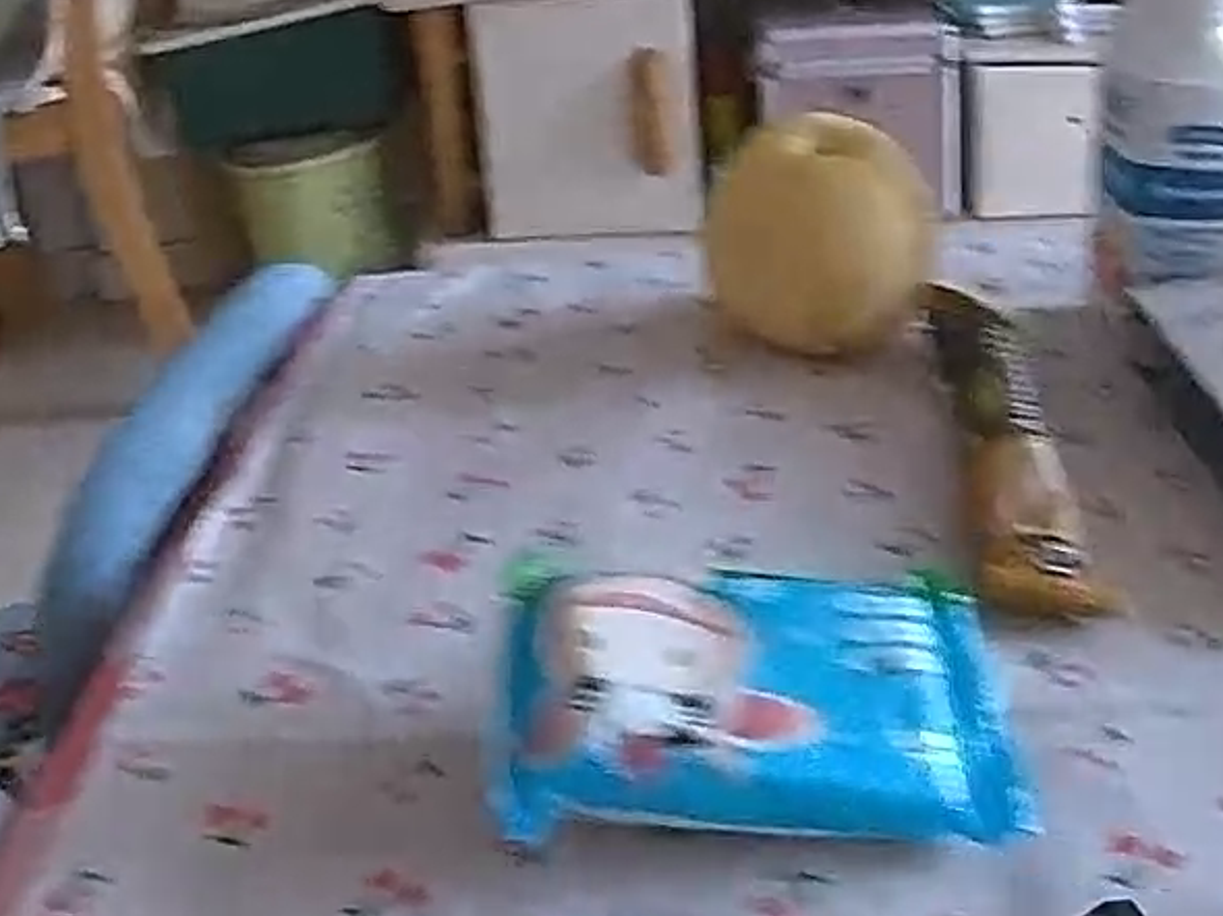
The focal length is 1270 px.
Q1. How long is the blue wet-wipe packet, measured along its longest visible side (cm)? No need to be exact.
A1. ~10 cm

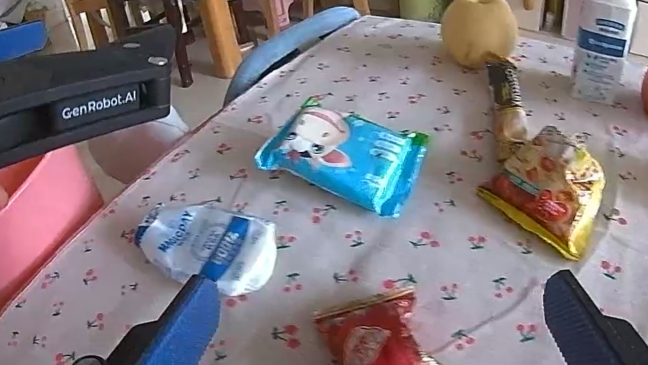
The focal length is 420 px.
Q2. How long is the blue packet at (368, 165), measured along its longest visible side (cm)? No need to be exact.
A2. ~10 cm

